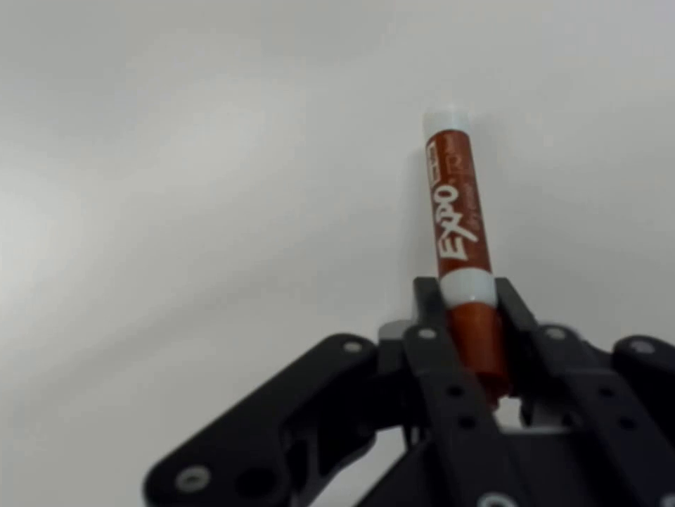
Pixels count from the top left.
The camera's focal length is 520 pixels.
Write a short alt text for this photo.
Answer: A black robotic gripper holds a red Expo marker by its capped end over a plain pale surface.
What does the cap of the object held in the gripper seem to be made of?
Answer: The cap seems to be made of plastic.
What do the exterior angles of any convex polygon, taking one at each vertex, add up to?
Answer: They always add up to 360 degrees.
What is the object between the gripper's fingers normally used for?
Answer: Writing on whiteboards
What's nearer the camera in this picture, the point at (403, 108) or the red marker at pixel (458, 205)?
Answer: red marker at pixel (458, 205)
